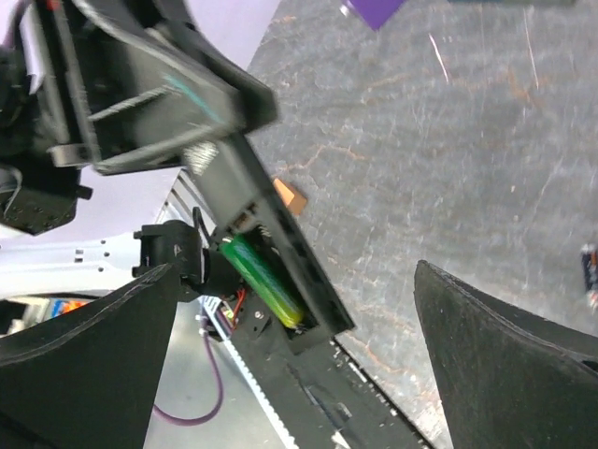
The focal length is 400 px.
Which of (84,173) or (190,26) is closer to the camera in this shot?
(190,26)

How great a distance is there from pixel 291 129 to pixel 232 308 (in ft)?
0.871

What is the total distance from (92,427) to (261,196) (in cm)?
9.4

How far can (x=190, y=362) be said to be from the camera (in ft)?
2.028

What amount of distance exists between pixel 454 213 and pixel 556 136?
0.102 meters

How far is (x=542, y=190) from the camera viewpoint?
1.070 ft

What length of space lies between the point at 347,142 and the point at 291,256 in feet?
1.195

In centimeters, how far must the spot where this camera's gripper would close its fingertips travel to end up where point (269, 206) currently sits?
2.8

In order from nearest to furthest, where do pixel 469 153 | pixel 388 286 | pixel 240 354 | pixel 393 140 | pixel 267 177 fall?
pixel 267 177, pixel 469 153, pixel 388 286, pixel 393 140, pixel 240 354

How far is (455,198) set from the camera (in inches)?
14.87

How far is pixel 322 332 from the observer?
0.150m

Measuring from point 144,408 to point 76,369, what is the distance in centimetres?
4.3

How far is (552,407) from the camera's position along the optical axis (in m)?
0.069

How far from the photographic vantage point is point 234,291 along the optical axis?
547 mm

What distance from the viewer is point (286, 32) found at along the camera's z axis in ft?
2.124

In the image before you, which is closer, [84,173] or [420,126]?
[420,126]

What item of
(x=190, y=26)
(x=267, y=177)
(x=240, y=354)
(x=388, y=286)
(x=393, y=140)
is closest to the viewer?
(x=267, y=177)

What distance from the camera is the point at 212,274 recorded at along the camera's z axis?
1.691ft

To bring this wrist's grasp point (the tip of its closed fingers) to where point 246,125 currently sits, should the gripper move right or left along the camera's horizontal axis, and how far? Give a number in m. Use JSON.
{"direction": "left", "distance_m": 0.020}

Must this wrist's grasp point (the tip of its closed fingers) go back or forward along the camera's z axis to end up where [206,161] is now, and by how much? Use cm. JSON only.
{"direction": "forward", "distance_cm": 2.1}

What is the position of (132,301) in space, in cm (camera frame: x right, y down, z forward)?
(-4.5, 2.1, 10.9)

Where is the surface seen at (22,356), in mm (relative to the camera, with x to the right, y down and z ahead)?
(-48, 23, 69)

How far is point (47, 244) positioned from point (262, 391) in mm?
302

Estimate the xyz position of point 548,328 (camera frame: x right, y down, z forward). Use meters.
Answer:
(0.054, 0.023, 0.087)

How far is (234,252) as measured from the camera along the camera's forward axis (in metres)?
0.163

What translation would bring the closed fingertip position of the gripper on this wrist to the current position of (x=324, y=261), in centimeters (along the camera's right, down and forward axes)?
(3.2, 2.6, 32.6)

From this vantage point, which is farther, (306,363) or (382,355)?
(306,363)
